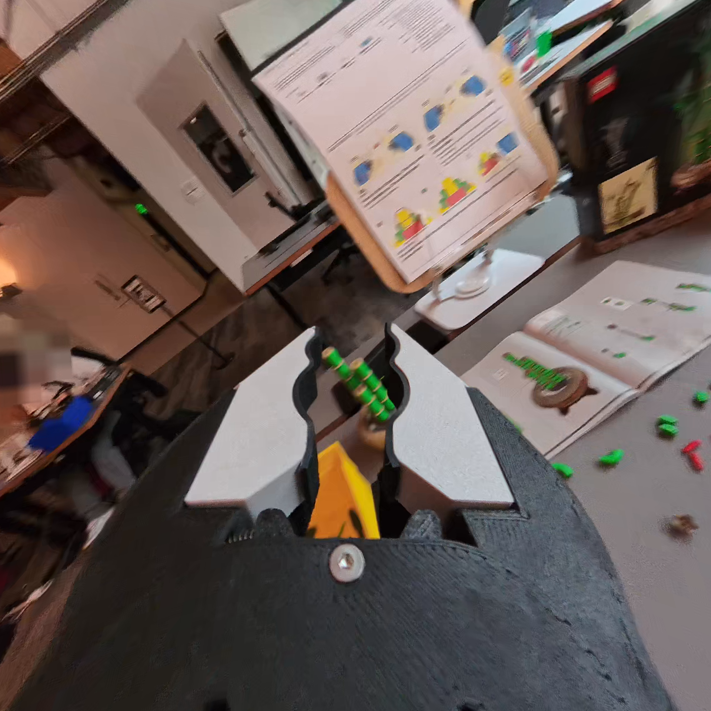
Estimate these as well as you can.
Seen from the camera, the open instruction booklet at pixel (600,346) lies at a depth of 15.4 in.
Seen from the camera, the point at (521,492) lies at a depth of 2.5 in.
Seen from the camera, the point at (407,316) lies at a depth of 27.2 in.
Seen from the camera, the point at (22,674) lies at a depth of 63.0 in.
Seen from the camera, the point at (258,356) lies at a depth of 112.9 in.
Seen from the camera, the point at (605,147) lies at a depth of 16.1 in.
